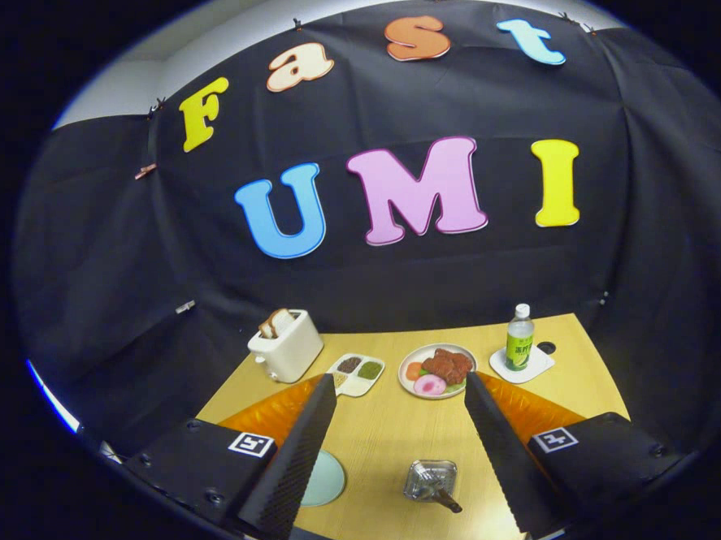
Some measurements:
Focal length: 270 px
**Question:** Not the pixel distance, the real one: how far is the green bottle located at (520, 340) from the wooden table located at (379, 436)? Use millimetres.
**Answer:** About 392 mm.

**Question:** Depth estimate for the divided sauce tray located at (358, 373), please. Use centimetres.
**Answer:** About 69.8 cm.

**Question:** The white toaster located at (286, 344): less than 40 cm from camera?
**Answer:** No.

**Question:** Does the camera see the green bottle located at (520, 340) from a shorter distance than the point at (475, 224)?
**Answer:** Yes.

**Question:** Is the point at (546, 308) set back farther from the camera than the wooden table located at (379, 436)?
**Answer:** Yes.

